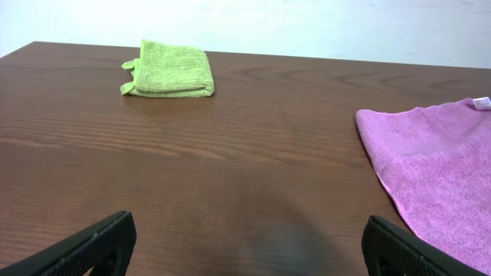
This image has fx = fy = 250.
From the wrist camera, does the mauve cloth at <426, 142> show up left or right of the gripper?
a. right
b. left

a

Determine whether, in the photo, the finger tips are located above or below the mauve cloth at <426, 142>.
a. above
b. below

b

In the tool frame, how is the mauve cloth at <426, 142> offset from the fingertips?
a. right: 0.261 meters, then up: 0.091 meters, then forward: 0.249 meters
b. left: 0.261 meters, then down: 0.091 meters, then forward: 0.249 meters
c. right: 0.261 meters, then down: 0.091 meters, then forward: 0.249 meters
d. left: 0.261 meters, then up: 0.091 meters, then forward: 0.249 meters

c

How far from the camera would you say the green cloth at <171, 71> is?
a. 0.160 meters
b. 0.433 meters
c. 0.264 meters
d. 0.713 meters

b

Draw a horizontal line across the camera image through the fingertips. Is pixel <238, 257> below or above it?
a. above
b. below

b

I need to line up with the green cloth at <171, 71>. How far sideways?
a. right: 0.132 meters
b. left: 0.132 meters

b

